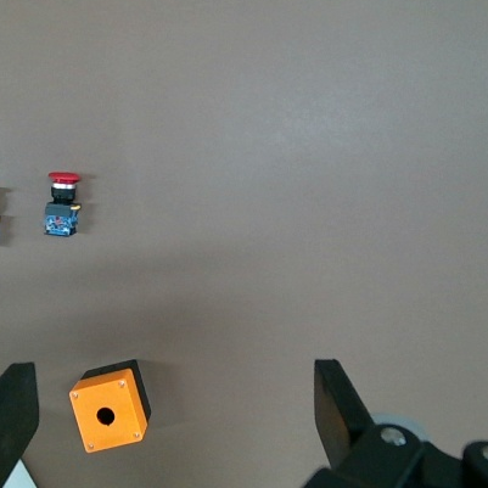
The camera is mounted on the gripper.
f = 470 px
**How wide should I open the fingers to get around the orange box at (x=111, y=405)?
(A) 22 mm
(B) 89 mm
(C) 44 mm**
B

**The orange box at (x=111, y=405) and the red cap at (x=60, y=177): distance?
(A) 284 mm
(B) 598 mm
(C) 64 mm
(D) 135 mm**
A

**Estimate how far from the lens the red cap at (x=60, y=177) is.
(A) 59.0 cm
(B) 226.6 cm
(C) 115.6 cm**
A

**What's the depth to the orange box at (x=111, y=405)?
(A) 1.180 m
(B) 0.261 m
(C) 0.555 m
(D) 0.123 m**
C

